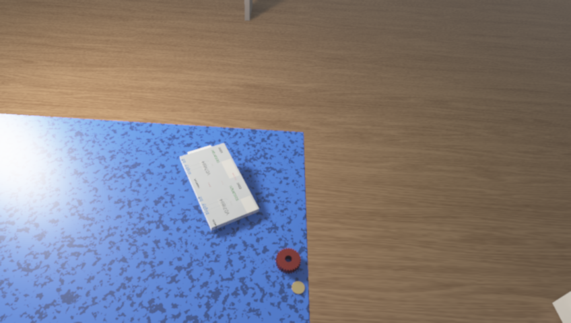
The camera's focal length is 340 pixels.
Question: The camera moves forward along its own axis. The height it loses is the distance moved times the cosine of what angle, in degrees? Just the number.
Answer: 44

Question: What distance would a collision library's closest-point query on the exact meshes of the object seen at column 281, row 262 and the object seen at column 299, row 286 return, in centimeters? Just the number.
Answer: 1.8

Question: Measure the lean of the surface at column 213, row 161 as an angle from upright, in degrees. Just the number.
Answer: 81

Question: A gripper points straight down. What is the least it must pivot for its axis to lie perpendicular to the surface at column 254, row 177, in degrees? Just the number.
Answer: 0

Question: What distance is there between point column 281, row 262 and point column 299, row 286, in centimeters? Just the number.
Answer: 5.6

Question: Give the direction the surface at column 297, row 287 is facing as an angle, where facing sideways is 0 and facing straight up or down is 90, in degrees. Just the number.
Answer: 90

